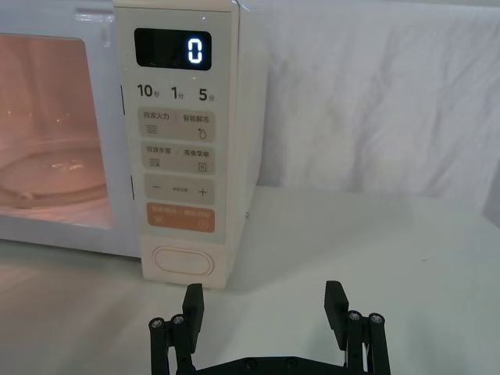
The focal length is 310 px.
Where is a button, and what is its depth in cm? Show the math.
Pixel: (181, 260)
Opposite edges: (151, 258), (213, 264)
Apparent size = sqrt((213 - 151)**2 + (264 - 258)**2) = 62 px
Real size ~ 5.8 cm
Distance from the camera = focal length * real size / apparent size = 310 * 5.8 / 62 = 29.0 cm
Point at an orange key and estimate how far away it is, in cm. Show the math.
Pixel: (181, 216)
Opposite edges: (147, 213), (214, 221)
Apparent size = sqrt((214 - 147)**2 + (221 - 213)**2) = 67 px
Real size ~ 5.9 cm
Distance from the camera = focal length * real size / apparent size = 310 * 5.9 / 67 = 27.3 cm
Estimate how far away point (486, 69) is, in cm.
50.9
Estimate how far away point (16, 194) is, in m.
0.354
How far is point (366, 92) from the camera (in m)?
0.537
